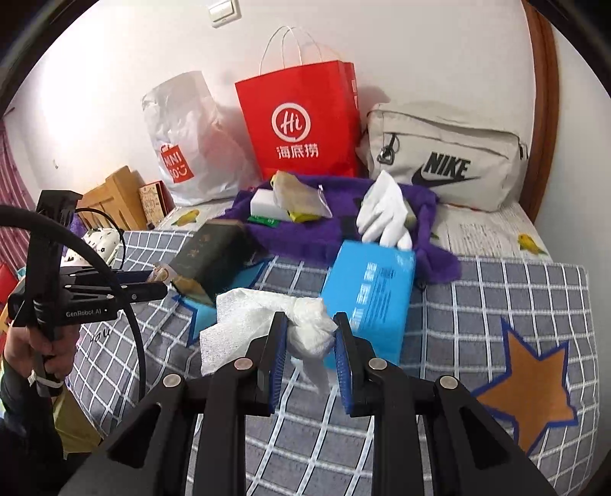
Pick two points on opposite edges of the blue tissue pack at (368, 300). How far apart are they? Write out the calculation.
Actual size ≈ 8.6 cm
Edges: (321, 292), (408, 308)
Size in the image = √((408 - 321)² + (308 - 292)²) = 88 px
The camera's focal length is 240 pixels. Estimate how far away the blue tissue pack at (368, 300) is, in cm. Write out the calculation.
Distance from the camera = focal length · actual size / size in the image = 240 · 8.6 / 88 = 23.5 cm
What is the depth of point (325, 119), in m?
0.391
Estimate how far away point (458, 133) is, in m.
0.333
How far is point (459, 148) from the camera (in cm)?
33.7
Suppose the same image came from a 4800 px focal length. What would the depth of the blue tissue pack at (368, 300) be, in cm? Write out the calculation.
Distance from the camera = focal length · actual size / size in the image = 4800 · 8.6 / 88 = 469.1 cm
